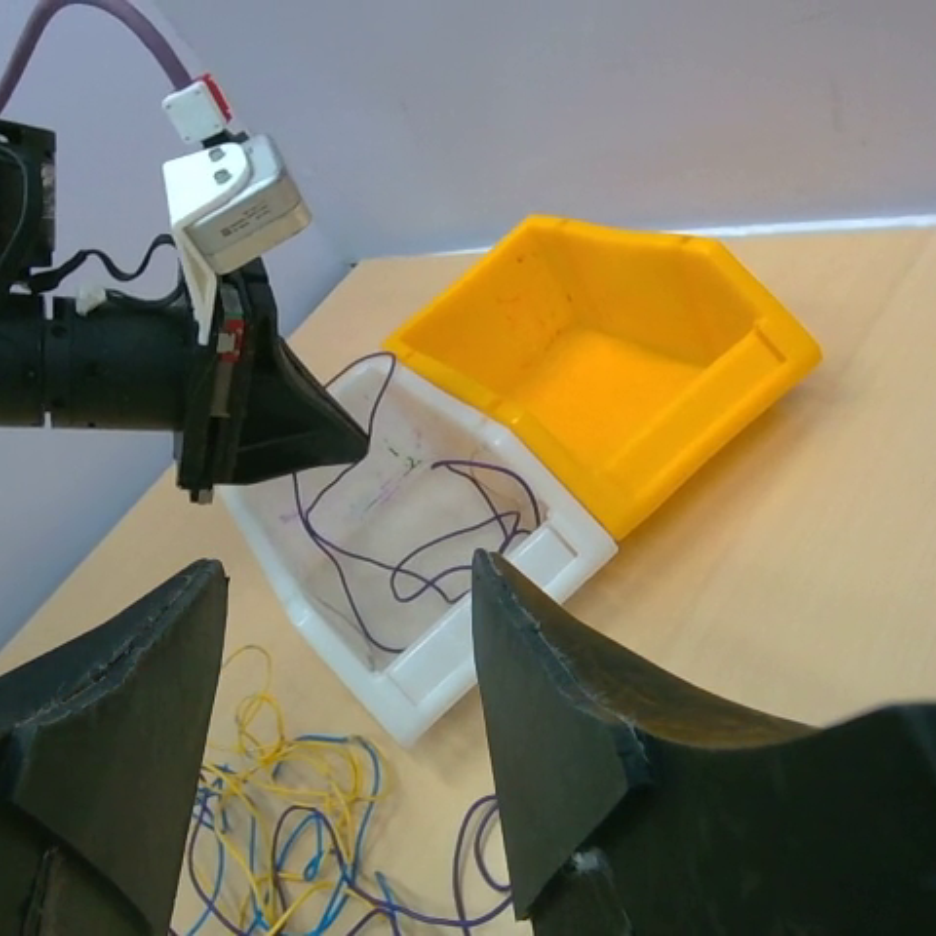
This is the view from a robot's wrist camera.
In the picture, would the white rectangular plastic bin located at (394, 502) be moved right or left to get to the yellow bin located at (624, 350)?
Answer:
right
Starting from the yellow bin located at (624, 350), which way in the image do you go to reach the white rectangular plastic bin located at (394, 502): up or down?
Answer:
down
Does the yellow bin located at (624, 350) come in wider than 5.2 centimetres?
Answer:
yes
